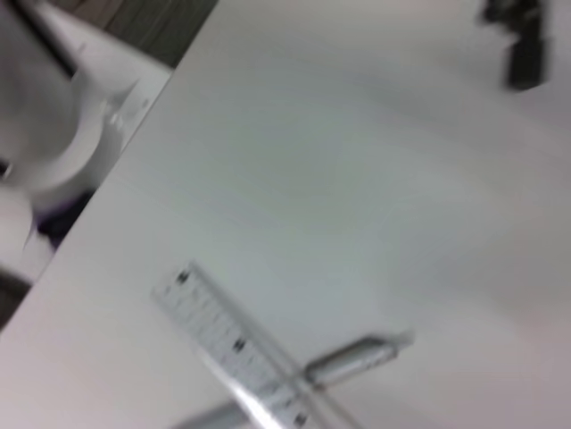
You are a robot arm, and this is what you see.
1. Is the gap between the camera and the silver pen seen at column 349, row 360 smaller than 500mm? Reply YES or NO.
YES
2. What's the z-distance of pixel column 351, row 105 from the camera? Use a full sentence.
Pixel column 351, row 105 appears at a camera distance of 328mm.
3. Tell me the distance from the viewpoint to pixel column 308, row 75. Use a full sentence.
The camera is separated from pixel column 308, row 75 by 331mm.
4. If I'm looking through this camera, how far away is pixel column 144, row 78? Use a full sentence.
The distance from the camera to pixel column 144, row 78 is 1046mm.
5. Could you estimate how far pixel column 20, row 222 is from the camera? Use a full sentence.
The range from the camera to pixel column 20, row 222 is 919mm.
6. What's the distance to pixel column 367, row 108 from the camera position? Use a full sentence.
The z-distance from the camera to pixel column 367, row 108 is 328mm.
